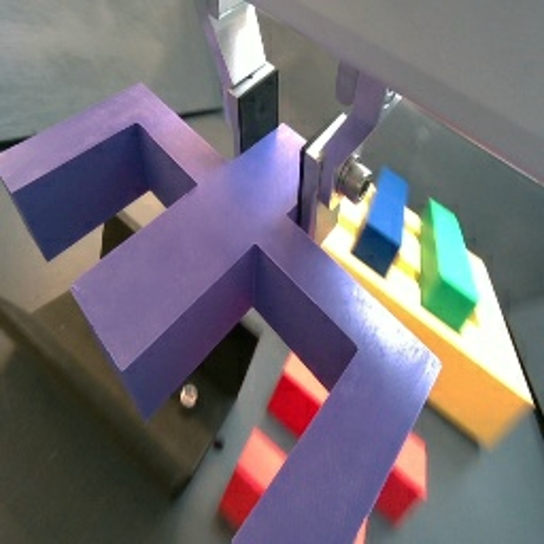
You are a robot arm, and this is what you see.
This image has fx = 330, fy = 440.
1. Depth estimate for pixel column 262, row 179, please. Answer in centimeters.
It's roughly 12.8 cm from the lens.
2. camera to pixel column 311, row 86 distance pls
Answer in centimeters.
It's about 56.1 cm away.
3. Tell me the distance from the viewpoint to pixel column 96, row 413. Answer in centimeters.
Maybe 14.2 cm.
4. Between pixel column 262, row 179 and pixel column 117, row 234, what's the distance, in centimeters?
Looks like 13.1 cm.
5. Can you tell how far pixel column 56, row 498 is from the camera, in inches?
About 5.9 in from the camera.
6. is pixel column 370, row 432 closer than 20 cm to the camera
Yes.
